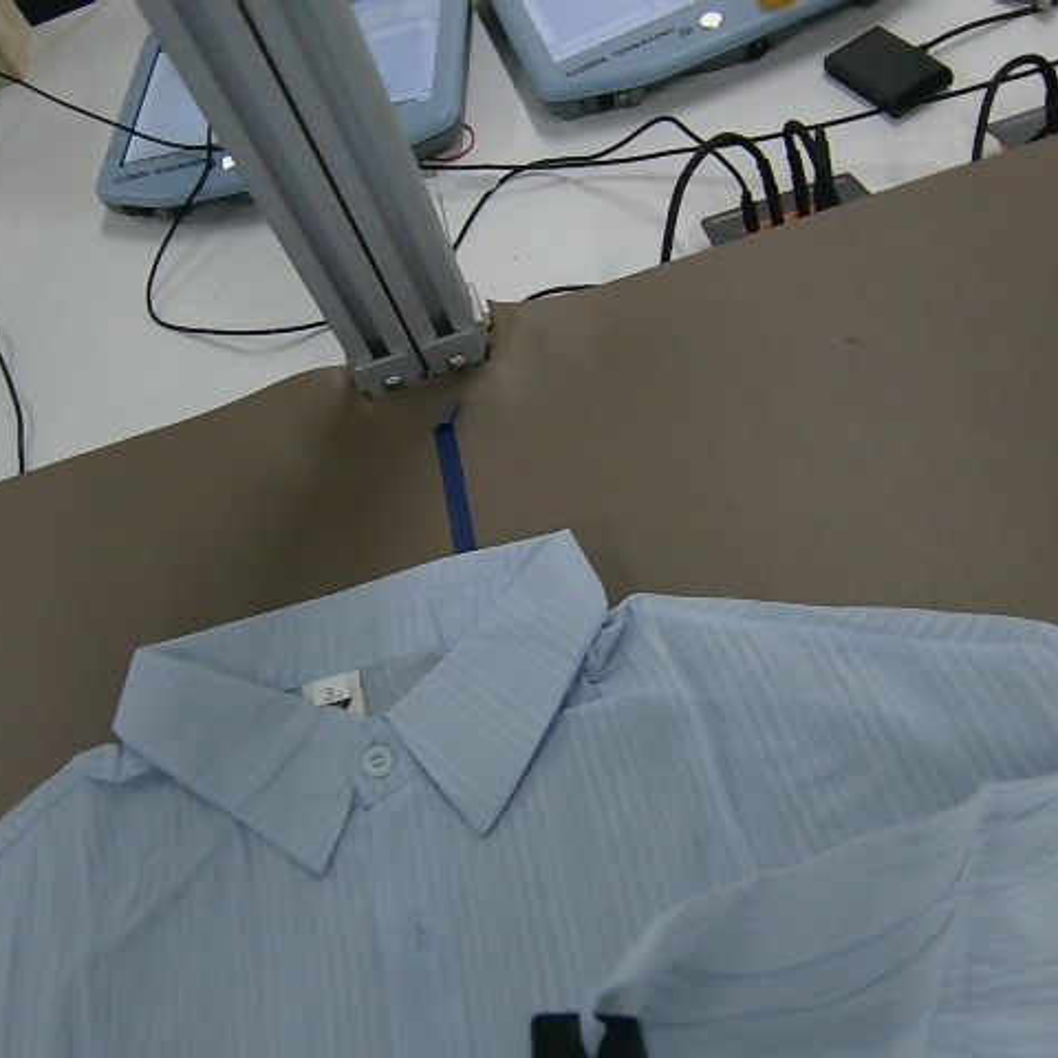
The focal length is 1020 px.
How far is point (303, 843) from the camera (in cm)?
39.1
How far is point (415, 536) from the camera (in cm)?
45.2
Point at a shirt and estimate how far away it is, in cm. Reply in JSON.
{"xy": [278, 871], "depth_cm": 38.9}
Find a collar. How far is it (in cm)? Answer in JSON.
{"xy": [214, 715], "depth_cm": 42.6}
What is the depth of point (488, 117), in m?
0.754
